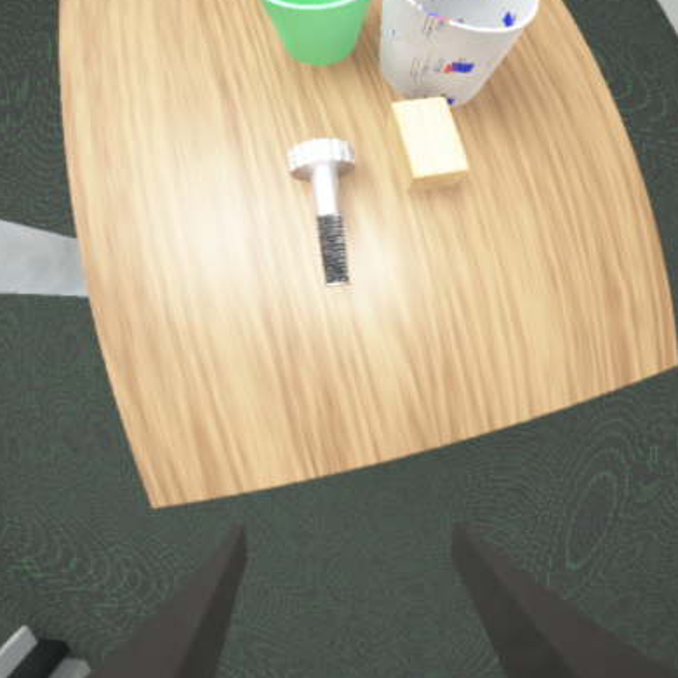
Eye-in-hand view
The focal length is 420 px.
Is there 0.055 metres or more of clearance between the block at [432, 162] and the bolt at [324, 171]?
No.
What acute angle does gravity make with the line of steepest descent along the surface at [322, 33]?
Approx. 8 degrees.
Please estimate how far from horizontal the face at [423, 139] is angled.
Approx. 0 degrees.
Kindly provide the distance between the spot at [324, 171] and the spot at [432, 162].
Approx. 0.075 metres.
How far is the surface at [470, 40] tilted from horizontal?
Approx. 89 degrees.
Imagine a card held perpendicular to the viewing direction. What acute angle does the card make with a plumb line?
Approx. 87 degrees.
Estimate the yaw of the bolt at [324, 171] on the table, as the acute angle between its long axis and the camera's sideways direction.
Approx. 84 degrees.
